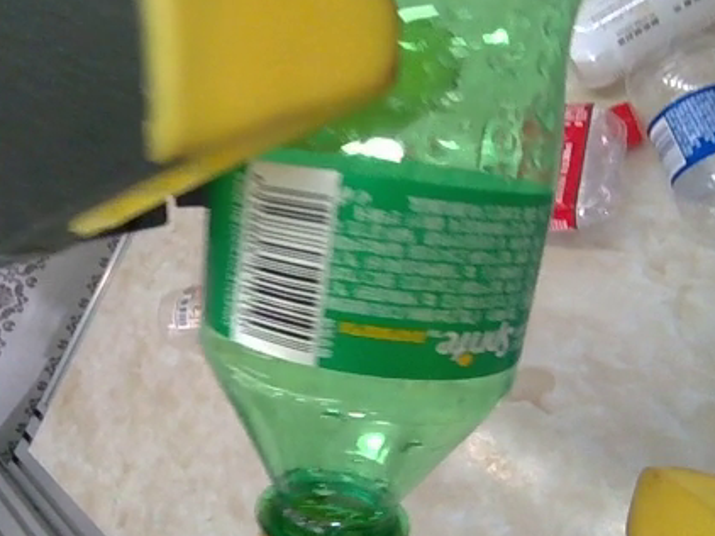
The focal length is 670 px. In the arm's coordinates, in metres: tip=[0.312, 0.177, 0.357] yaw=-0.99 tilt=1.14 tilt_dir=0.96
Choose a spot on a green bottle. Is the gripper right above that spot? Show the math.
Green bottle: at (373, 258)
Going straight down, the gripper lands at: (388, 523)
Error right in the picture ≈ 0.016 m, after correcting for the viewing angle (in raw pixels, the point is left of the landing spot)
Error up in the picture ≈ 0.033 m
Picture right, in the arm's axes = (cos(yaw), sin(yaw)) = (cos(-0.99), sin(-0.99)) = (0.549, -0.836)
Picture up, in the arm's axes = (-sin(yaw), cos(yaw)) = (0.836, 0.549)
Move = error right × picture right + error up × picture up = 0.016 × (0.549, -0.836) + 0.033 × (0.836, 0.549) = (0.036, 0.005) m
Goal = tip + move = (0.312, 0.177) + (0.036, 0.005) = (0.348, 0.182) m
Distance to move = √(0.036² + 0.005²) = 0.036 m
Lined up (within 0.02 m)? 0.036 ≥ 0.02, so no
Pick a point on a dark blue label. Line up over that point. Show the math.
Dark blue label: at (712, 119)
Going straight down, the gripper lands at: (388, 523)
Error right in the picture ≈ 0.072 m
Error up in the picture ≈ 0.236 m
Picture right, in the arm's axes = (cos(yaw), sin(yaw)) = (cos(-0.99), sin(-0.99)) = (0.549, -0.836)
Picture up, in the arm's axes = (-sin(yaw), cos(yaw)) = (0.836, 0.549)
Move = error right × picture right + error up × picture up = 0.072 × (0.549, -0.836) + 0.236 × (0.836, 0.549) = (0.237, 0.069) m
Goal = tip + move = (0.312, 0.177) + (0.237, 0.069) = (0.549, 0.246) m
Distance to move = √(0.237² + 0.069²) = 0.247 m
Already lined up (within 0.02 m)? 0.247 ≥ 0.02, so no
